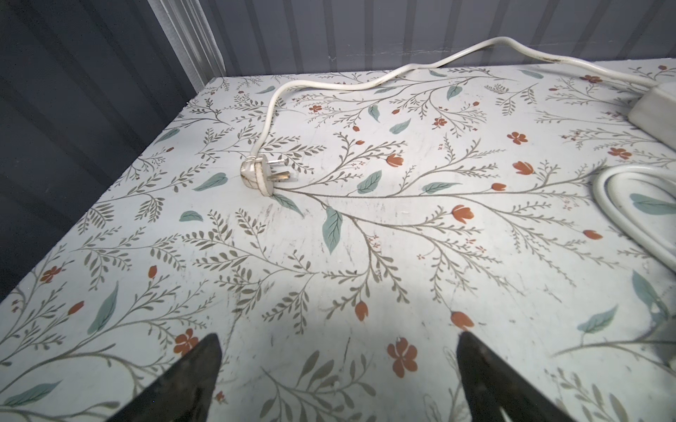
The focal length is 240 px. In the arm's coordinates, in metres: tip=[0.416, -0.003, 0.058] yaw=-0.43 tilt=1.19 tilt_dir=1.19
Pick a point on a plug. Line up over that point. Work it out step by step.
Plug: at (259, 178)
Where the gripper would land: (346, 370)
Offset right in the picture: about -0.062 m
Offset up in the picture: about 0.118 m
Picture right, in the arm's axes = (cos(yaw), sin(yaw)) = (cos(-0.43), sin(-0.43)) = (0.909, -0.417)
Picture up, in the arm's axes = (-sin(yaw), cos(yaw)) = (0.417, 0.909)
Move = offset right * picture right + offset up * picture up = -0.062 * (0.909, -0.417) + 0.118 * (0.417, 0.909) = (-0.007, 0.133) m
Goal = tip + move = (0.416, -0.003) + (-0.007, 0.133) = (0.409, 0.130) m
Distance to move = sqrt((-0.007)^2 + 0.133^2) = 0.133 m
Lined up before moving (within 0.02 m)? 0.133 >= 0.02, so no
